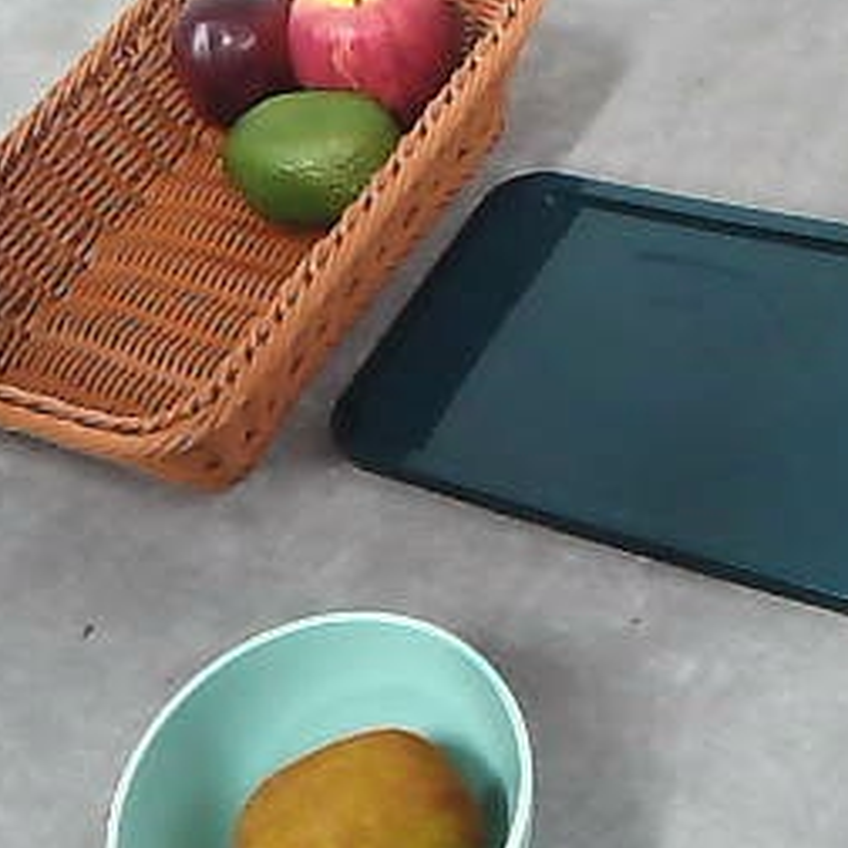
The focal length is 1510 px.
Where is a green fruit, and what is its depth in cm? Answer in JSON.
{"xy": [311, 153], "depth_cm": 60.0}
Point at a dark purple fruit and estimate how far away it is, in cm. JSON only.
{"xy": [230, 48], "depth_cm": 64.6}
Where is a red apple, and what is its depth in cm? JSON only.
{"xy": [368, 25], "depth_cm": 61.8}
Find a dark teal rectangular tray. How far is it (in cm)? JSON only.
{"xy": [748, 398], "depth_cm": 53.8}
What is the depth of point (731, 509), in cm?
50.7
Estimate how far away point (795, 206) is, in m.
0.599
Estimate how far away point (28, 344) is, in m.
0.634
